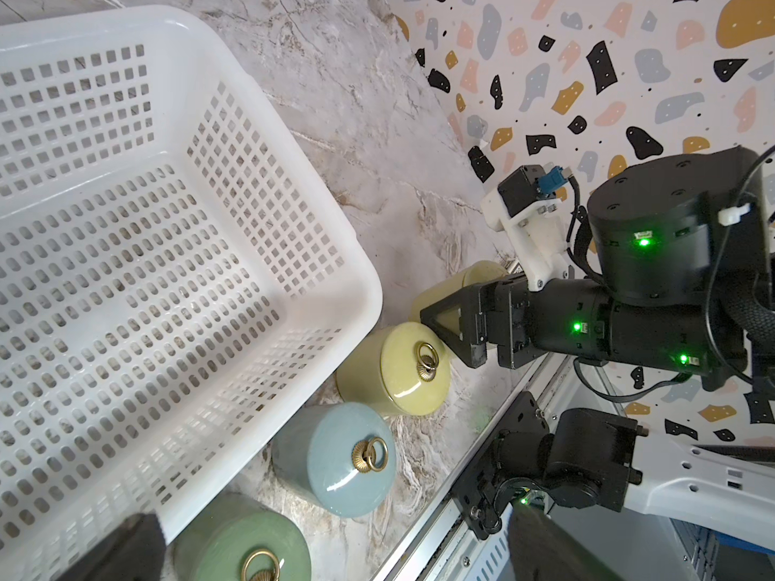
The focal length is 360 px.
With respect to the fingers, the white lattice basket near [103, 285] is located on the left.
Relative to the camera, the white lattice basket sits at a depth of 28.7 cm.
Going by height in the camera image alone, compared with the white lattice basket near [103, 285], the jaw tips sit lower.
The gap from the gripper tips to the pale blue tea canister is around 17.3 cm.
